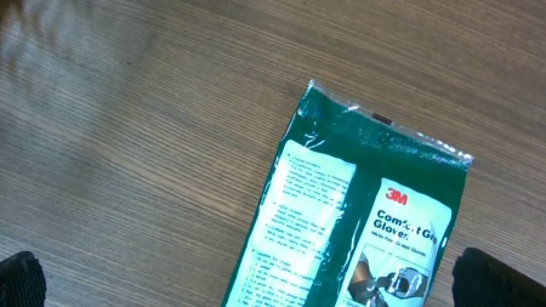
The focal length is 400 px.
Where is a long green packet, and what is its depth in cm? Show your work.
Position in the image: (330, 286)
Endpoints: (256, 214), (433, 278)
Size in pixels = √((433 - 256)² + (278 - 214)²) = 188 px
Actual size ≈ 12.8 cm
Distance from the camera = focal length × actual size / size in pixels = 400 × 12.8 / 188 = 27.2 cm
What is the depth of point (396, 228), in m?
0.267
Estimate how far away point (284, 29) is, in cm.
30.0
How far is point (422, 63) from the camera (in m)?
0.305
